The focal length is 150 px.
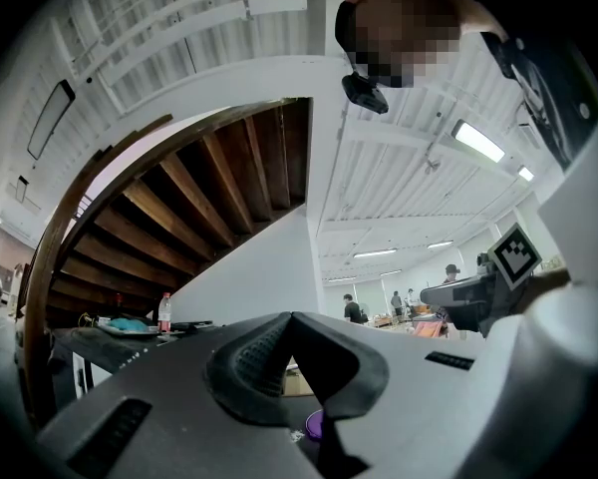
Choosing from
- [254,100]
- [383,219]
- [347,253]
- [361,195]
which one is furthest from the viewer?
[347,253]

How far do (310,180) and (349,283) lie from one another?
12.909ft

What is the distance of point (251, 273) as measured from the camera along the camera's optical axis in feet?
5.087

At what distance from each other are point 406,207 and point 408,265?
273.5cm

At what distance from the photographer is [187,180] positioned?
2.612 ft

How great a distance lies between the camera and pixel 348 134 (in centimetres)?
102.3

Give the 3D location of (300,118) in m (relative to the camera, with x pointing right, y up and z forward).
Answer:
(0.024, 0.930, 0.968)

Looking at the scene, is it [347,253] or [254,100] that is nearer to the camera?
[254,100]

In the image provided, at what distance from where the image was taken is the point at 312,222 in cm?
211.0

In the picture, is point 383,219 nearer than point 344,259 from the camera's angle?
Yes

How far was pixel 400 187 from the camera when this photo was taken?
1.904 m

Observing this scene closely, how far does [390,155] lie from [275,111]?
133.5cm

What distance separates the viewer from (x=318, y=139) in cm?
102.2

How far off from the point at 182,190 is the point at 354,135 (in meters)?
1.314

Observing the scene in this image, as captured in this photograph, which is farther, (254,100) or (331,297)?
(331,297)

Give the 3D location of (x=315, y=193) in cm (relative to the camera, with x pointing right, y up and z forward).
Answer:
(17.9, 50.0, 157.7)

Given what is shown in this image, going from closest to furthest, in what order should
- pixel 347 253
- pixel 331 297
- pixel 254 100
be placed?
pixel 254 100, pixel 347 253, pixel 331 297

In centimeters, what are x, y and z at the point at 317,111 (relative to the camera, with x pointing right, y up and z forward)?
(13.6, 86.0, 82.7)

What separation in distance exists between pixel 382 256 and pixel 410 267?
4.749ft

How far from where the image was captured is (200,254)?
131.4 centimetres

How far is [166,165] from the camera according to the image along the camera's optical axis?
1.962 feet

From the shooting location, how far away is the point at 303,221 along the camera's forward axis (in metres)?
1.885

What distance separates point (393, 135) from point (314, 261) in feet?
4.973
